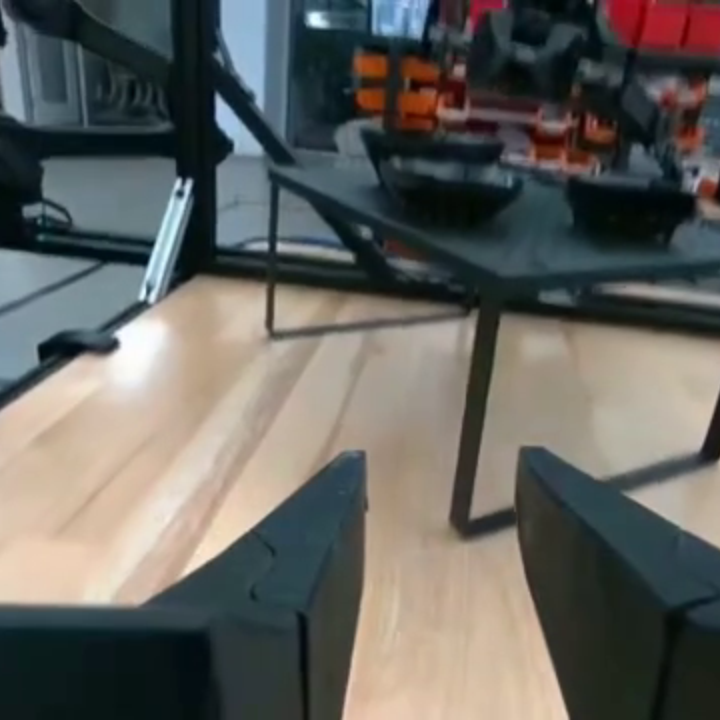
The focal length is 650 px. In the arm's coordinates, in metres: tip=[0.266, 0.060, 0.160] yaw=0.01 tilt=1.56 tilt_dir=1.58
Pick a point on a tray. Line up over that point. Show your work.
Tray: pixel (469, 197)
Where the gripper would land: below the picture
Offset right in the picture ≈ 0.048 m
Offset up in the picture ≈ 0.313 m
Picture right, in the arm's axes = (cos(yaw), sin(yaw)) = (cos(0.01), sin(0.01)) = (1.000, 0.010)
Picture up, in the arm's axes = (-sin(yaw), cos(yaw)) = (-0.010, 1.000)
Move = offset right * picture right + offset up * picture up = 0.048 * (1.000, 0.010) + 0.313 * (-0.010, 1.000) = (0.045, 0.313) m
Goal = tip + move = (0.266, 0.060) + (0.045, 0.313) = (0.311, 0.373) m
Distance to move = sqrt(0.045^2 + 0.313^2) = 0.316 m
Lined up already (within 0.02 m)? 0.316 >= 0.02, so no
